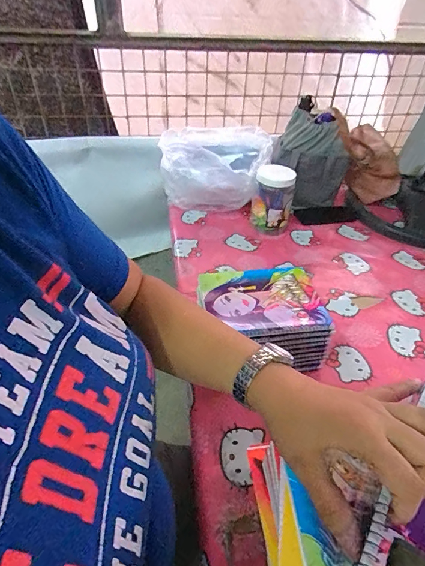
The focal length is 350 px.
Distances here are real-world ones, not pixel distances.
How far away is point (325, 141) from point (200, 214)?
1.278 ft

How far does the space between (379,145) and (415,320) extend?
1.900 feet

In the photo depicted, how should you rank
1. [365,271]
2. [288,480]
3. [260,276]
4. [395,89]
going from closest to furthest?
[288,480] → [260,276] → [365,271] → [395,89]

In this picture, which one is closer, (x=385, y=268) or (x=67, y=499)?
(x=67, y=499)

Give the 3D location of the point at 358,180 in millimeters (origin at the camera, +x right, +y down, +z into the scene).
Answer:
(424, -298, 1034)

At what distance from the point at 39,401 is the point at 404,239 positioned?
0.991m

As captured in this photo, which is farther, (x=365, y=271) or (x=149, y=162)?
(x=149, y=162)

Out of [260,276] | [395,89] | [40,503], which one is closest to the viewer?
[40,503]

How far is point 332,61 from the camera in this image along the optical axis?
40.59 inches

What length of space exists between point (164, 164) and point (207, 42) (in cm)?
32.4

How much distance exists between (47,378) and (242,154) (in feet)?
2.970

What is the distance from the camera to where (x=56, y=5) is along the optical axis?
2.994ft

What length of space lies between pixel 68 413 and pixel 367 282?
742 mm

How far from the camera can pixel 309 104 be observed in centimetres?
102.8

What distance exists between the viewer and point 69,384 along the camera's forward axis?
9.30 inches

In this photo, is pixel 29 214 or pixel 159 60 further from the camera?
pixel 159 60

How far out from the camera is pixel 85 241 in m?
0.312

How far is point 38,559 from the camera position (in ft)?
0.584

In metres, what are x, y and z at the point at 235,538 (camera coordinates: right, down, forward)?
(0.027, 0.307, 0.427)

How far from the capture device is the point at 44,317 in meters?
0.231

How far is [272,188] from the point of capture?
88.2 cm

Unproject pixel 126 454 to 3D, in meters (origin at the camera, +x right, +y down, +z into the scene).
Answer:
(-0.062, 0.124, 0.256)

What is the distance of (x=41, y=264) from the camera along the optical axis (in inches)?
9.48
